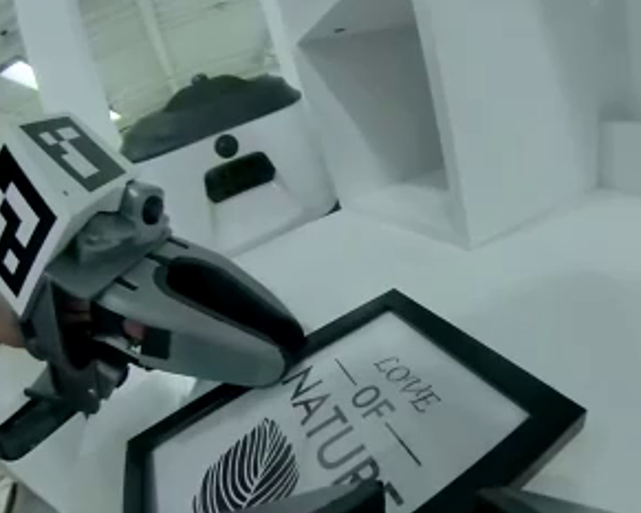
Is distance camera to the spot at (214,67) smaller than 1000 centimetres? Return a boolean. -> True
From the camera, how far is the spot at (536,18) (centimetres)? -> 22.9 centimetres
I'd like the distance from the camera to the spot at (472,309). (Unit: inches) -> 7.9 inches
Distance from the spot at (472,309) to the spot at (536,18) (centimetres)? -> 26.7 centimetres
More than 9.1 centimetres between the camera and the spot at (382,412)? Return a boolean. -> True
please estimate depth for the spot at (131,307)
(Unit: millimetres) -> 164 millimetres
